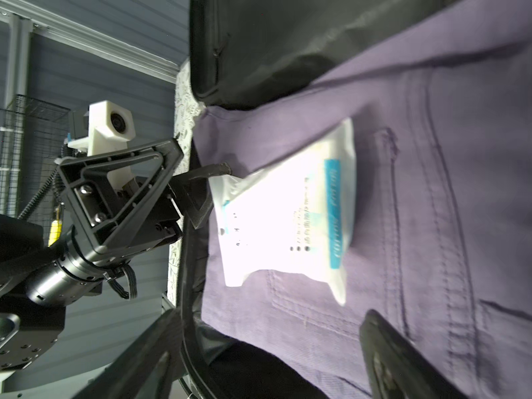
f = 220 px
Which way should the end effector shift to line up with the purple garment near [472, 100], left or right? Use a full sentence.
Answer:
Relative to the gripper, the purple garment near [472, 100] is on the right.
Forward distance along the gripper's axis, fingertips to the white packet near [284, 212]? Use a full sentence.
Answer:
Along where the gripper points, the separation between its tips and the white packet near [284, 212] is 7.9 cm.
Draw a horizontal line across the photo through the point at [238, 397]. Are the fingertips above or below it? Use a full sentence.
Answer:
In the photo, the fingertips are above the point at [238, 397].
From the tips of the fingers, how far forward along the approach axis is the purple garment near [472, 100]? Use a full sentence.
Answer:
Along the gripper's pointing direction, the purple garment near [472, 100] lies ahead of the fingertips by 5.0 cm.
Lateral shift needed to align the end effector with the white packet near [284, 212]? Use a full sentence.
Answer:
Taken left-right from the claw, the white packet near [284, 212] is located 1.1 cm to the right.
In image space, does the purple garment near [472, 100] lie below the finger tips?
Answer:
No.
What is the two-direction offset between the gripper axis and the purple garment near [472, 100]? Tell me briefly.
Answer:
You'd move 9.7 cm to the right and 7.7 cm up.
